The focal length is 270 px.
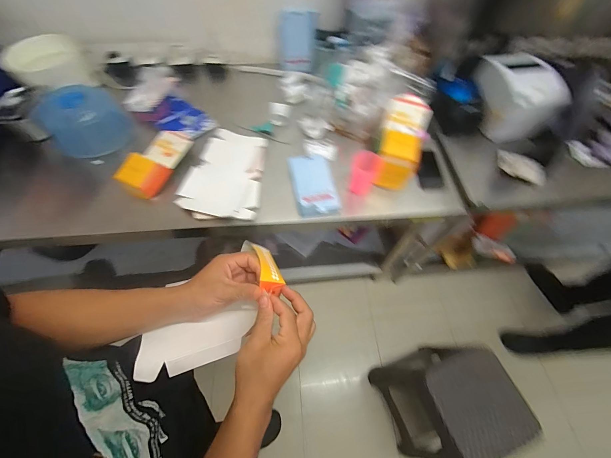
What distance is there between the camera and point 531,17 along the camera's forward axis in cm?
113.0

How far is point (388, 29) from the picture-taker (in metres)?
0.944

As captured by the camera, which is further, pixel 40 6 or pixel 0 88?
pixel 40 6

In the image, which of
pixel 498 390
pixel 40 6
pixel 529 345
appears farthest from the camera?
pixel 529 345

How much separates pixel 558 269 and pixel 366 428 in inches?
50.76

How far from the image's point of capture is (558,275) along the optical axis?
1.408 meters

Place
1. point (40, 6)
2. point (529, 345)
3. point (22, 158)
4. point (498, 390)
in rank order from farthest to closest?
point (529, 345)
point (40, 6)
point (22, 158)
point (498, 390)

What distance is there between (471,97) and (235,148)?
792 mm

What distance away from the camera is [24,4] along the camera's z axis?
0.948m

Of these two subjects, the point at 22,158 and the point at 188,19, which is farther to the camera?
the point at 188,19

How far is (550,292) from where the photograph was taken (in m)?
1.397

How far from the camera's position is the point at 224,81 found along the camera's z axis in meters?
1.058

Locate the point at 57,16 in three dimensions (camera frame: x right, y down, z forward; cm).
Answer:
(-93.4, -80.0, 100.4)

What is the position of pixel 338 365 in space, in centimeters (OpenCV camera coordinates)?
(16.6, 68.9, 134.8)

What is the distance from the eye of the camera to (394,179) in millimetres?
782

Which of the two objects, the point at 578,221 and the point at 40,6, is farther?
the point at 578,221

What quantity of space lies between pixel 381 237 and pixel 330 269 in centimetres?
46.1

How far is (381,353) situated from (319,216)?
3.021 ft

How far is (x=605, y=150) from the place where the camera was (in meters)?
0.880

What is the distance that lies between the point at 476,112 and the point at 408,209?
43.7 centimetres

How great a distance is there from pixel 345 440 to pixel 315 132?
4.400 ft

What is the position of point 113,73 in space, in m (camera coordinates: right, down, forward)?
(-0.747, -0.606, 1.038)

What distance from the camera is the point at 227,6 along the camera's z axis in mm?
988
